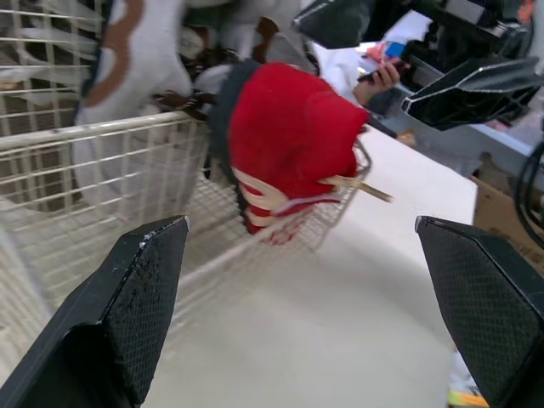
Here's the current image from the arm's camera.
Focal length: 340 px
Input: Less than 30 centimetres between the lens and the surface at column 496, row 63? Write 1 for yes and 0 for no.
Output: 1
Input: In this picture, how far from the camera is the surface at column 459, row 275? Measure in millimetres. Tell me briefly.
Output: The surface at column 459, row 275 lies at roughly 80 millimetres from the camera.
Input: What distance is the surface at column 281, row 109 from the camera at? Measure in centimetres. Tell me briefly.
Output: Along the camera's viewing axis, the surface at column 281, row 109 is 14.9 centimetres out.
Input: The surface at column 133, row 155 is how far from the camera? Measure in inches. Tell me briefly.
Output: The range from the camera to the surface at column 133, row 155 is 6.8 inches.
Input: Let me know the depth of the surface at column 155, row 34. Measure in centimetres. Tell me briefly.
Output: Looking through the camera, the surface at column 155, row 34 is about 15.1 centimetres away.
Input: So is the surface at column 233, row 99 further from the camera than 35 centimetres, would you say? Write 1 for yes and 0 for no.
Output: 0
